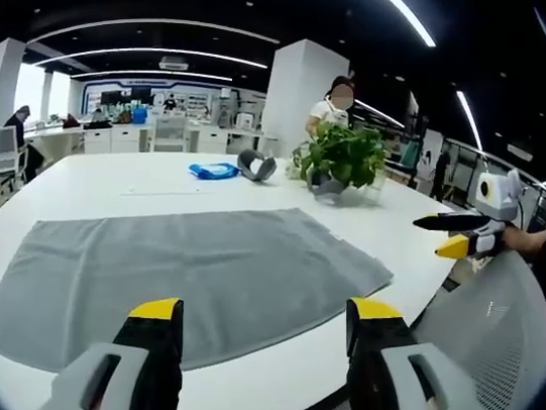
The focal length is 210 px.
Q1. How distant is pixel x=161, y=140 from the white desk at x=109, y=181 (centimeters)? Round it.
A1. 223 cm.

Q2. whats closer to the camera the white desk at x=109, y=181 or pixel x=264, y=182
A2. The white desk at x=109, y=181.

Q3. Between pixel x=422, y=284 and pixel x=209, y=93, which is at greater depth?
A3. Pixel x=209, y=93.

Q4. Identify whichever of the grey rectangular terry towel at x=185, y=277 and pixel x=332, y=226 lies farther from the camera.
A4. Pixel x=332, y=226.

